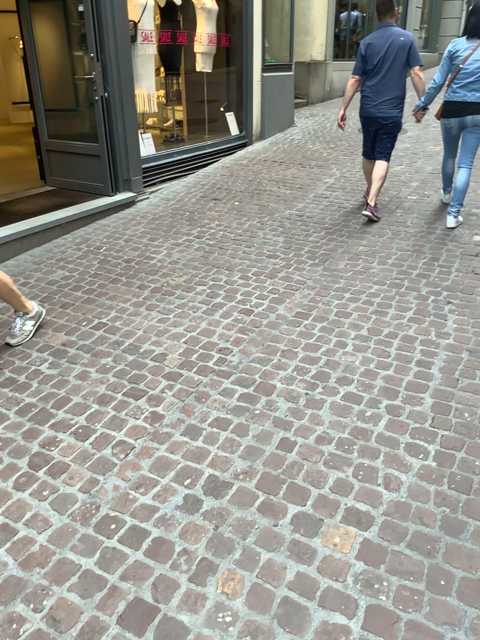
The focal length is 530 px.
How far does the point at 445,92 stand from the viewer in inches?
161

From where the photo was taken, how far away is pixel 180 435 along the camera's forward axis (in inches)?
91.3

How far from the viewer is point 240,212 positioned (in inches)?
195

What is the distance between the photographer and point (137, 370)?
2.77 meters

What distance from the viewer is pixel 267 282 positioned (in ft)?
11.9

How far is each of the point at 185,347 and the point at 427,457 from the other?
139 cm

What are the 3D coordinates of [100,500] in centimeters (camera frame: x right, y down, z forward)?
(-53, 71, 202)

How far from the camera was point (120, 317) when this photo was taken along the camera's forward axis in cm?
326

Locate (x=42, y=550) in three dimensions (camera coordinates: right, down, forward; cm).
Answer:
(-68, 82, 183)

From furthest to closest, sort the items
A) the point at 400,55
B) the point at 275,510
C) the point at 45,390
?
the point at 400,55 > the point at 45,390 > the point at 275,510

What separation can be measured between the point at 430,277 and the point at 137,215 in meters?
2.73

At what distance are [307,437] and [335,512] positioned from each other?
1.34 feet

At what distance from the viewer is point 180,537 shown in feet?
6.03

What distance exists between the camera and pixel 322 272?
3.74 m

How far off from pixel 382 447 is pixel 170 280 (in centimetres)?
201

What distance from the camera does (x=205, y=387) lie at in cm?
262

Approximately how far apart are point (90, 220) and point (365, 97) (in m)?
2.63

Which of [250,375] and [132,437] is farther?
[250,375]

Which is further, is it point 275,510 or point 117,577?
point 275,510

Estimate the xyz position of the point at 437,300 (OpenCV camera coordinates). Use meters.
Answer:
(1.22, -0.08, 3.27)

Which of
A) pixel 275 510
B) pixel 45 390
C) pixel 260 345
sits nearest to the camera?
pixel 275 510

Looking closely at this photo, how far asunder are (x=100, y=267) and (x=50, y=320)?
0.79 metres

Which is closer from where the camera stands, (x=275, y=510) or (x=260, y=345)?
(x=275, y=510)
